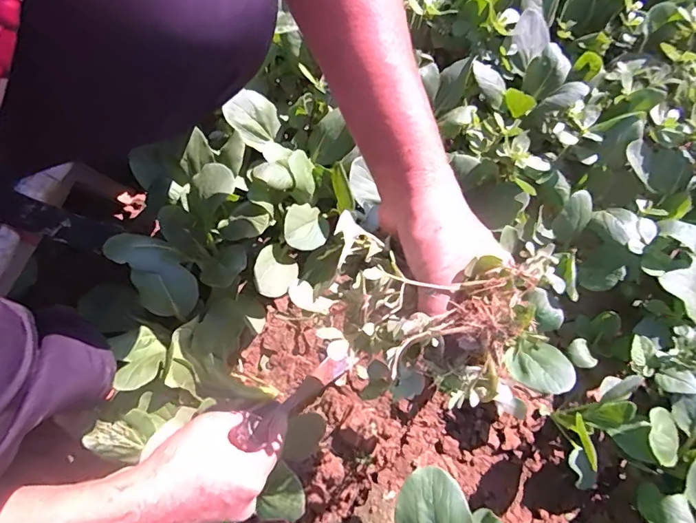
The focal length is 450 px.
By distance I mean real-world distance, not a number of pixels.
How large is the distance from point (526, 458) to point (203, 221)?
0.414 meters

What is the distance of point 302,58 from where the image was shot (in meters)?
0.489

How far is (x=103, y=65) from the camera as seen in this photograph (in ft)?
0.855

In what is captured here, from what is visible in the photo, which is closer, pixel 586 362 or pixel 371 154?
pixel 371 154

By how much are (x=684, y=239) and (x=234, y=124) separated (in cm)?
44.8

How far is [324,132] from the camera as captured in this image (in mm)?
483

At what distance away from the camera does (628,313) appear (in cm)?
47.9

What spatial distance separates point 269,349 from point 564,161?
0.384 metres

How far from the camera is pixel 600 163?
1.521 feet

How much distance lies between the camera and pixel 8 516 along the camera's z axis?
0.876 feet

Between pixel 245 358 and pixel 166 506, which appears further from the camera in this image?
pixel 245 358

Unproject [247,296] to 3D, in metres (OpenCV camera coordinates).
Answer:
(-0.099, 0.035, 0.439)

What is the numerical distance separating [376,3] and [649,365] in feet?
1.304

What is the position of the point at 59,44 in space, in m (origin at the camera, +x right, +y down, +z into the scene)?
(-0.162, -0.122, 0.251)

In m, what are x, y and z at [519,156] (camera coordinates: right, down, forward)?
(0.169, -0.103, 0.440)

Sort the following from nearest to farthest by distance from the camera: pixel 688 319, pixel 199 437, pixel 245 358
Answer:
1. pixel 199 437
2. pixel 688 319
3. pixel 245 358

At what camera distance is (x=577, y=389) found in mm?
481

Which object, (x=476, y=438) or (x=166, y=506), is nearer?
(x=166, y=506)

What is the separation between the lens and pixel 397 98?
0.892 ft

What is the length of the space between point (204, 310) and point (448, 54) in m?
0.397

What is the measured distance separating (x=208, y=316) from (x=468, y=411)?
28.6 centimetres

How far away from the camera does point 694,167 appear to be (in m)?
0.460

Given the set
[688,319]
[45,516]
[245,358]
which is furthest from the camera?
[245,358]
